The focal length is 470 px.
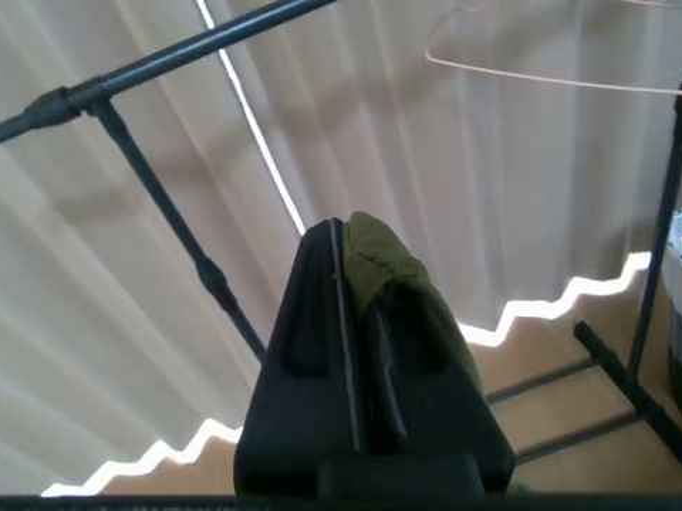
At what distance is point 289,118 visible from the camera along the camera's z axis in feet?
2.627

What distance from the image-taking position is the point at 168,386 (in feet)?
3.777

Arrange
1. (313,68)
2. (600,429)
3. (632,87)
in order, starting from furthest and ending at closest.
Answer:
1. (600,429)
2. (632,87)
3. (313,68)

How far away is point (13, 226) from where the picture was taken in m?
0.794

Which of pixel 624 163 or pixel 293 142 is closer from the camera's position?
pixel 293 142

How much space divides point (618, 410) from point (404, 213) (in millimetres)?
708

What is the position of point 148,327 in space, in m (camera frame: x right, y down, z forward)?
(-0.436, 0.162, 1.018)

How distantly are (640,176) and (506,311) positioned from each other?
17.65 inches

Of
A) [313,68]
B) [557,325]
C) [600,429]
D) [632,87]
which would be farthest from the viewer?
[557,325]

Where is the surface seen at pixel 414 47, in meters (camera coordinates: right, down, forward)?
(0.121, -0.350, 0.786)

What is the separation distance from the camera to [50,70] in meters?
0.658

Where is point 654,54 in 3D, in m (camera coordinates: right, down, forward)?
(0.584, -0.377, 0.904)

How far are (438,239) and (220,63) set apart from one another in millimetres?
595

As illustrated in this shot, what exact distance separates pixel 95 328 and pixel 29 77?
0.540 metres

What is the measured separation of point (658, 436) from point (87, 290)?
4.197ft

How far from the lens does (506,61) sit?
0.842 metres

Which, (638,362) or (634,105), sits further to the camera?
(638,362)

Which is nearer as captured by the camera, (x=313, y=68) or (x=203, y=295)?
(x=313, y=68)

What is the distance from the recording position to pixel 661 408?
3.606 feet

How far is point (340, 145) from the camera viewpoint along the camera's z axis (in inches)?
33.87

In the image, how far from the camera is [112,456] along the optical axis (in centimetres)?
127.2

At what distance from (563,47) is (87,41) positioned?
2.606ft

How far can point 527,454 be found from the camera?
1.114m
